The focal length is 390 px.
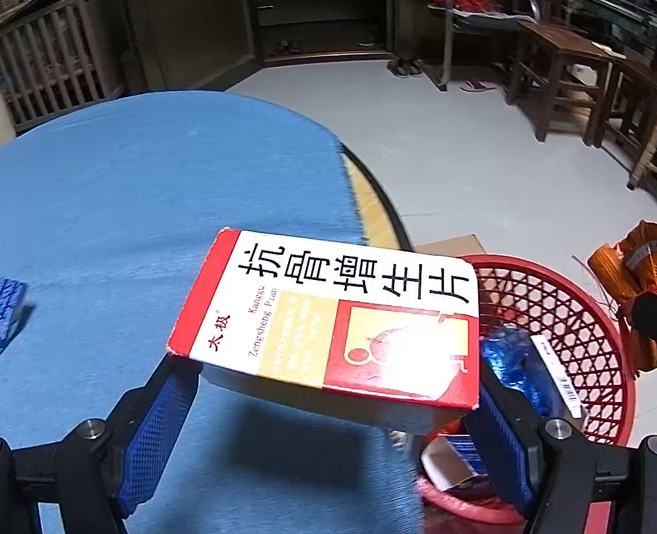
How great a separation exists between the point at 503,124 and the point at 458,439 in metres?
1.765

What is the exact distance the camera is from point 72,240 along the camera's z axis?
0.322 m

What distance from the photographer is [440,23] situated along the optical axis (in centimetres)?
205.9

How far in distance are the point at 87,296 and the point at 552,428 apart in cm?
31.9

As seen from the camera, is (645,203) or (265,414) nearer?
(265,414)

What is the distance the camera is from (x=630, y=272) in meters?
0.144

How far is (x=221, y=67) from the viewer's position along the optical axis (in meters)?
1.989

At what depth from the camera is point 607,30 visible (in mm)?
1675

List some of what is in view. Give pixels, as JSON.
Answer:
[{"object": "red mesh basket", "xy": [574, 320]}]

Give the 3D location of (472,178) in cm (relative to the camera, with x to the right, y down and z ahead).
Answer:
(54.6, -32.9, 137.3)

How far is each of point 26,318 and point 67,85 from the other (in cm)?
205.9

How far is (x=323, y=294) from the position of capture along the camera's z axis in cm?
10.2

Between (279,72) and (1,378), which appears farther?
(279,72)

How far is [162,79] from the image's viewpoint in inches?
64.98

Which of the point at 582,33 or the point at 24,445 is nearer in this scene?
the point at 24,445

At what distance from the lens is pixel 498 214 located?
1232 mm

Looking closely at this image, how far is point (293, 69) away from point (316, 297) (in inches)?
99.25

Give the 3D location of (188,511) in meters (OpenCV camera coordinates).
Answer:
(-0.074, 0.133, 0.169)
